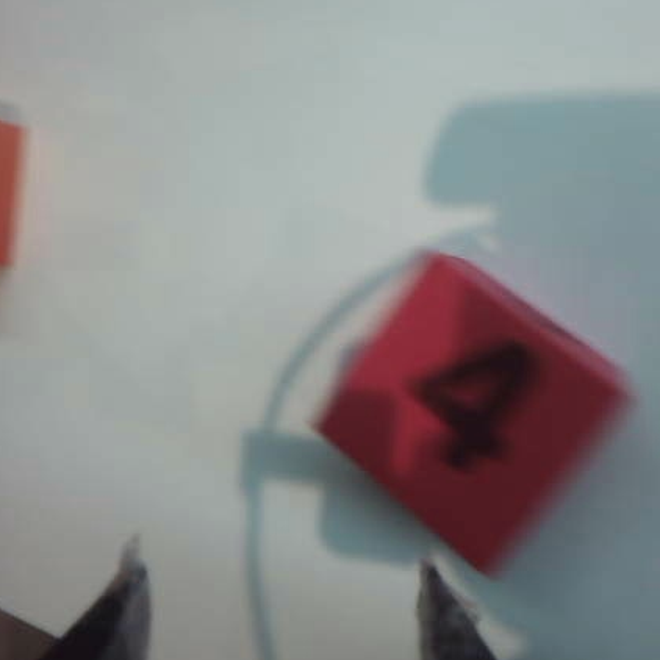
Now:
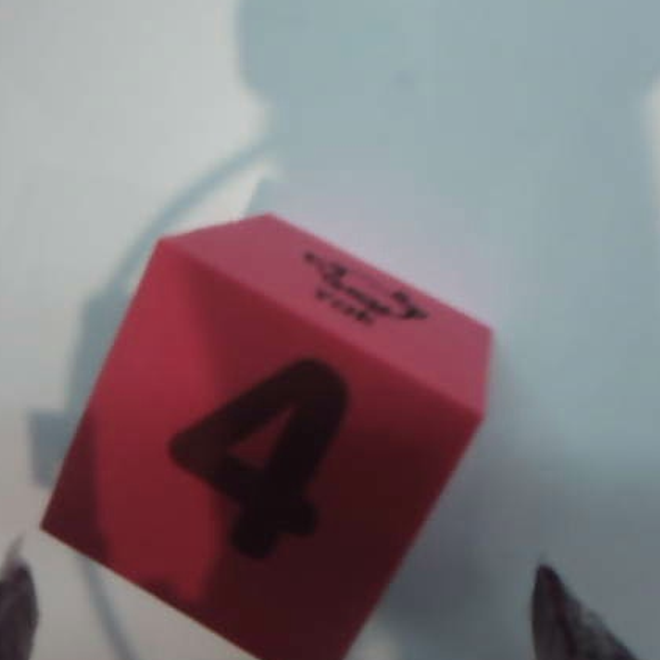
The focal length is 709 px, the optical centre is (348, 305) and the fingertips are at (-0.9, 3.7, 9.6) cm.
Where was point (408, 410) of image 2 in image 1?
[574, 384]
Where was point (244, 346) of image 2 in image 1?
[478, 330]
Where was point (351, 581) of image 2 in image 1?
[515, 492]
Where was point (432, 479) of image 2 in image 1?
[581, 432]
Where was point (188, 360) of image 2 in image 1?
[439, 333]
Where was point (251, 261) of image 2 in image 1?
[482, 283]
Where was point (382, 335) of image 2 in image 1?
[562, 338]
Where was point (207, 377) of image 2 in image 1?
[450, 346]
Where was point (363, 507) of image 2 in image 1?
[533, 445]
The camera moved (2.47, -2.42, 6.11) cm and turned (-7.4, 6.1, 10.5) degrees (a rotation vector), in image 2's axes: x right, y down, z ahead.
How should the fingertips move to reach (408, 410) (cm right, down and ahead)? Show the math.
Match in image 1: (574, 384)
Lens distortion: small
Corrected for the turn = (574, 384) rotated by (7.4, -6.1, -10.5) degrees = (495, 257)
Shift in y = 257 - 410 = -153 px
Pixels from centre = 257 - 305 = -48 px
Depth = (focal length · move down - pixels from centre · move ahead) / shift = (709 · (-2.42) - (-48) · 6.11) / (-153) = (-1715.78 - (-293.28)) / (-153) = -1422.5 / (-153) = 9.3 cm
Right of the camera = (x - centre x) · depth / focal length = (408 - 348) · 9.3 / 709 = 0.8 cm
Down from the camera = (y - centre y) · depth / focal length = (410 - 305) · 9.3 / 709 = 1.4 cm
Offset = (right, down, depth) - fingertips = (0.8, 1.4, 9.3) - (-0.9, 3.7, 9.6) = (1.7, -2.3, -0.3) cm
Between the fingers? no
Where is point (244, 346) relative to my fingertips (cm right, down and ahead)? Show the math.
Match in image 1: (478, 330)
Lens distortion: small
Corrected for the turn = (478, 330) rotated by (7.4, -6.1, -10.5) degrees = (396, 222)
Shift in x = 396 - 244 = 152 px
Pixels from centre = 396 - 348 = 48 px
Depth = (focal length · move right - pixels from centre · move ahead) / shift = (709 · 2.47 - 48 · 6.11) / 152 = (1751.23 - 293.28) / 152 = 1457.95 / 152 = 9.6 cm
Right of the camera = (x - centre x) · depth / focal length = (244 - 348) · 9.6 / 709 = -1.4 cm
Down from the camera = (y - centre y) · depth / focal length = (346 - 305) · 9.6 / 709 = 0.6 cm
Offset = (right, down, depth) - fingertips = (-1.4, 0.6, 9.6) - (-0.9, 3.7, 9.6) = (-0.5, -3.1, 0.0) cm
Between the fingers? no
